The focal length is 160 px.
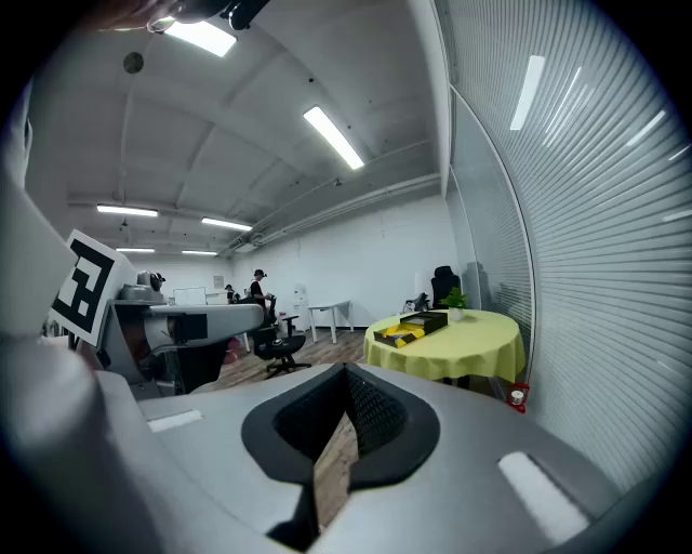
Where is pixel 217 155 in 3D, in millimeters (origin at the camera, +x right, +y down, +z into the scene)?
(-2402, -2328, 2137)

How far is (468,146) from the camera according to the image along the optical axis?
0.906m

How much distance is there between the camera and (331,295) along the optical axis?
4022 millimetres

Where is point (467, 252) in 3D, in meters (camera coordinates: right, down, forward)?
(1.589, -0.350, 1.833)

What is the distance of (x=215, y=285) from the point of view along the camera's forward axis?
18.213ft

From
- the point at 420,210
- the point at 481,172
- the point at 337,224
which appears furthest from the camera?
the point at 337,224

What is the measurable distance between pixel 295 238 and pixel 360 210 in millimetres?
2099

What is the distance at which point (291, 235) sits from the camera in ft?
15.350

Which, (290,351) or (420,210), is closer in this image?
(290,351)

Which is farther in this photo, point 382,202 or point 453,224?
point 382,202

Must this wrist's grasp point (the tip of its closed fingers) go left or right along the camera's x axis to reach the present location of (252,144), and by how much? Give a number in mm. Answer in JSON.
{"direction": "left", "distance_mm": 1678}

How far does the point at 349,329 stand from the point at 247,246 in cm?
428.0

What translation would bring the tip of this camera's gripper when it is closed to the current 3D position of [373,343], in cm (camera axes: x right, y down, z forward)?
(16.4, 31.4, 78.3)

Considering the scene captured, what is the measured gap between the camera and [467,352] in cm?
56.0

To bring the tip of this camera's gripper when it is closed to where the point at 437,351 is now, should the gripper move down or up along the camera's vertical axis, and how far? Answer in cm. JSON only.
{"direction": "down", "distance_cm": 26.9}

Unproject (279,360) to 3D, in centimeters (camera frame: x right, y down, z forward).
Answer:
(-100.3, 122.9, 221.5)

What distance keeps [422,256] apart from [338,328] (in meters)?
2.517

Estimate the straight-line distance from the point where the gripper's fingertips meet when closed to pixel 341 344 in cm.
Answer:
302.2

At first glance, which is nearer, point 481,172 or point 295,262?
point 481,172

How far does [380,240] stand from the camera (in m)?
3.407

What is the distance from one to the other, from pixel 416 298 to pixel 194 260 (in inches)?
293.77

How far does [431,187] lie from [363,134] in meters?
1.669

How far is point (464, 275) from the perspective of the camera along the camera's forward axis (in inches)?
87.19

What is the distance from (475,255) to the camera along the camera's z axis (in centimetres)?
152.4

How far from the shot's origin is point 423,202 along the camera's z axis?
2.936 metres

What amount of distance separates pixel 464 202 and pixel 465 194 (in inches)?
5.59

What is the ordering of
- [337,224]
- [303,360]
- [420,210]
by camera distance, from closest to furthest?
[303,360], [420,210], [337,224]
